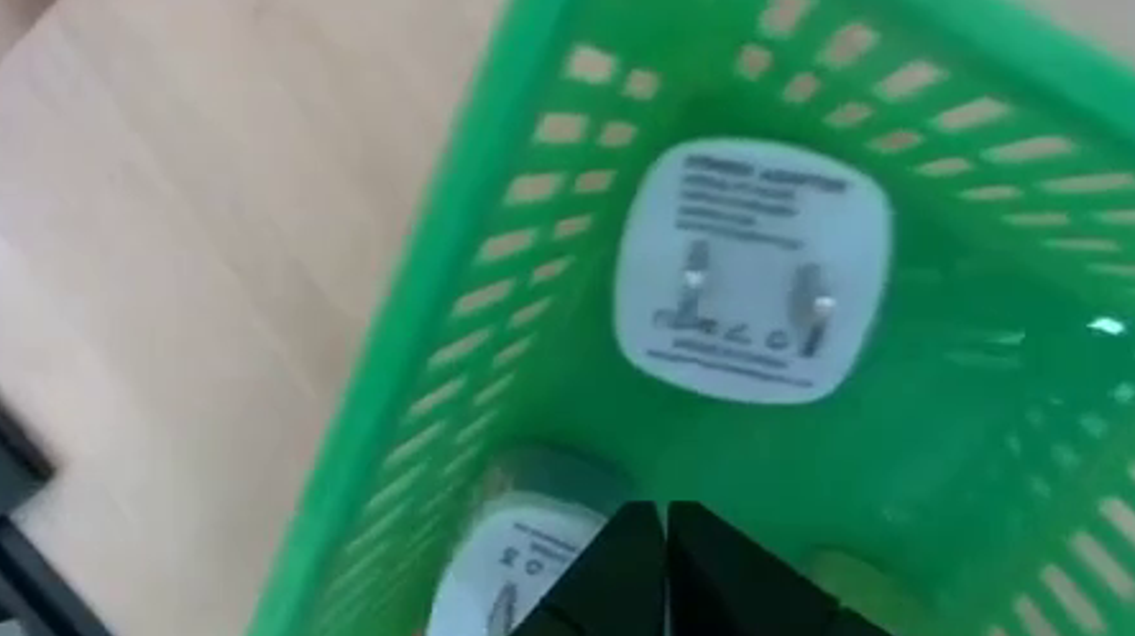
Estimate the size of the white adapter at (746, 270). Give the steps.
True size ≈ 3.0 cm
Edges: (619, 245), (882, 298)
Size in the image = √((882 - 619)² + (298 - 245)²) = 268 px
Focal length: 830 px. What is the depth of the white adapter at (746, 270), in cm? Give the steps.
Distance from the camera = focal length × true size / size in the image = 830 × 3.0 / 268 = 9.3 cm
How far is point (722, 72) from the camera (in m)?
0.11
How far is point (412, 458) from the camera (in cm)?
10.5
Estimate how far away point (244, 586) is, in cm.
17.0
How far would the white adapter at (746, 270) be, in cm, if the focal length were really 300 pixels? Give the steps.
Distance from the camera = focal length × true size / size in the image = 300 × 3.0 / 268 = 3.4 cm
